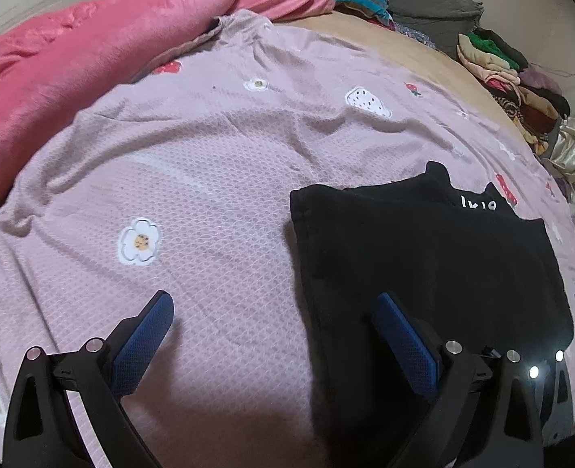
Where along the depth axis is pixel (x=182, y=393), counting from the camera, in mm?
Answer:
106 millimeters
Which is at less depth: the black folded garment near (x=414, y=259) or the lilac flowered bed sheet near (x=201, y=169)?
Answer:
the black folded garment
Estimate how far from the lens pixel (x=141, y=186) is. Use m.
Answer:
0.165 meters
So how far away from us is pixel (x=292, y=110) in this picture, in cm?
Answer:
19.9 centimeters
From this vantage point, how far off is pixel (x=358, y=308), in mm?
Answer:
127 millimeters
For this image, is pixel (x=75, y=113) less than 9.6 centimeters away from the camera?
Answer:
no
